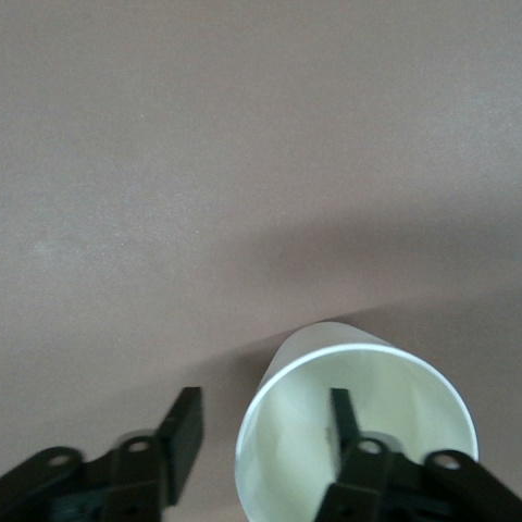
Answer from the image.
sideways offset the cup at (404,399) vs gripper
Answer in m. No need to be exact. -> 0.06 m to the right.
